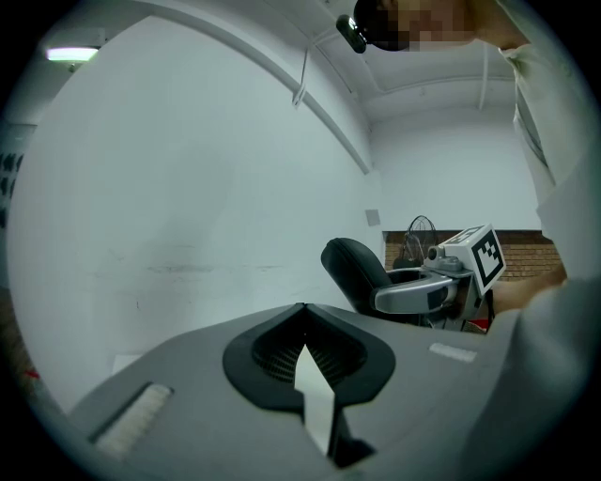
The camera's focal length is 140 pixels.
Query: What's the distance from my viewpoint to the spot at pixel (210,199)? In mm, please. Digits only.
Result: 405
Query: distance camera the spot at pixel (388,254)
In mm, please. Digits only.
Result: 1602
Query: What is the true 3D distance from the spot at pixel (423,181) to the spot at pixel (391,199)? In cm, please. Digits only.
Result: 43.2
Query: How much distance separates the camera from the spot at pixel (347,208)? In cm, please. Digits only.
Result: 115.5
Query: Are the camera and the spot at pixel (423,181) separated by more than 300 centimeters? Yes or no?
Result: no
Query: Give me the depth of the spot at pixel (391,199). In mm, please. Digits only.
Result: 1452
